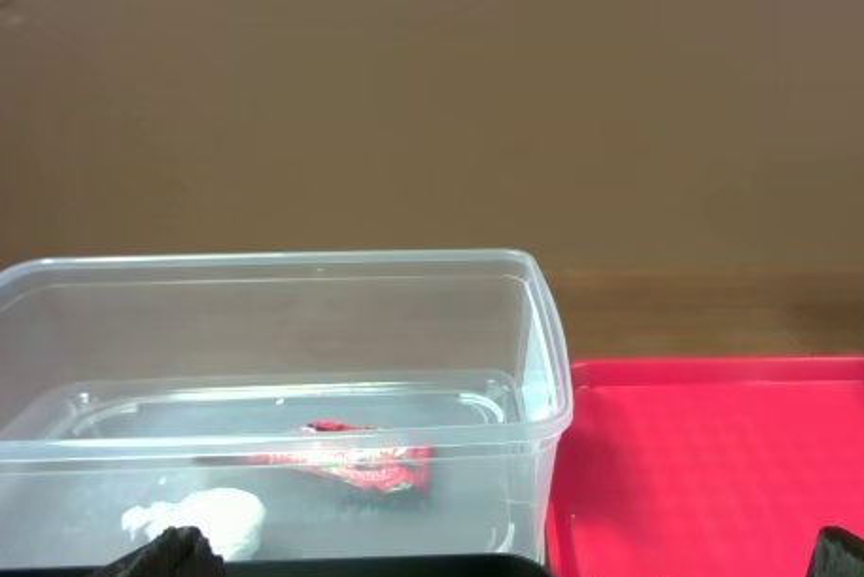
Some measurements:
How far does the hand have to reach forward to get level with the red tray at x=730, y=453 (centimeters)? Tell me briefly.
Estimated 23.9 cm.
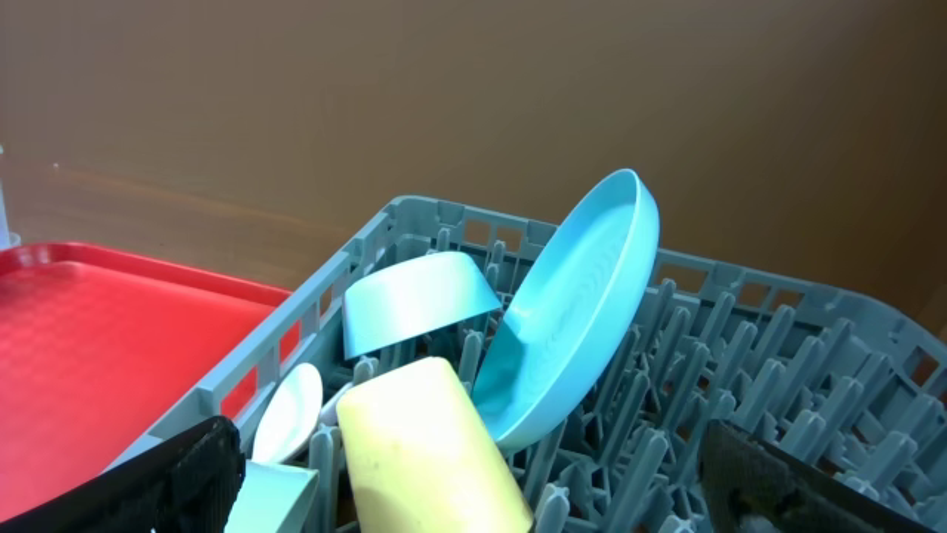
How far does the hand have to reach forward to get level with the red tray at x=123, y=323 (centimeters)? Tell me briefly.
Estimated 25.7 cm.
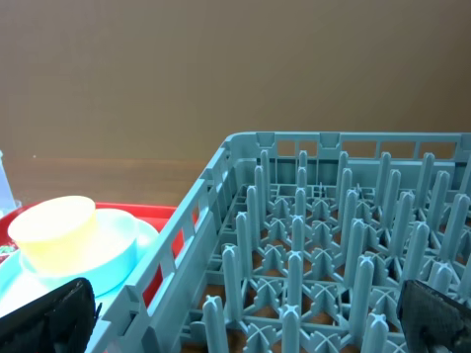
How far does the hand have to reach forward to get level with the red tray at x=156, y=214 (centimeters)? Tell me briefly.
Estimated 33.1 cm.
